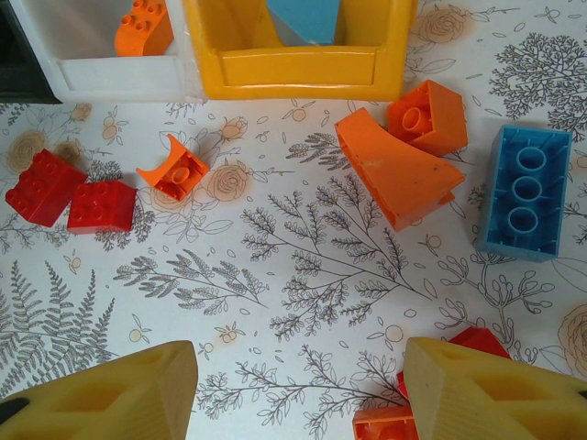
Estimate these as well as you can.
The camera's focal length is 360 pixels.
**Question:** Moving sideways, through which edge could the blue brick at [523, 208] leave the frame only after the longer trip: right or left?
**Answer:** Left

**Question:** Gripper's leading side when heading for the blue brick at [523, 208], camera view: left or right?
**Answer:** Right

